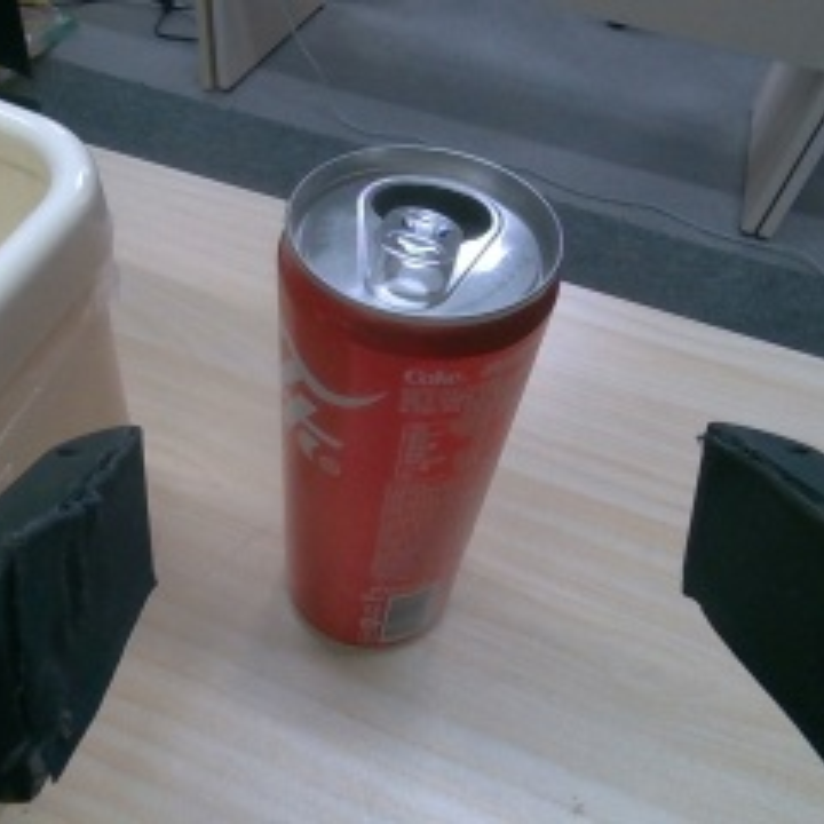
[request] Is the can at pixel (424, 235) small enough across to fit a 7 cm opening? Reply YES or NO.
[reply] YES
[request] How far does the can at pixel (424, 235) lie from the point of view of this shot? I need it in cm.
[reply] I'd say 14.3 cm.
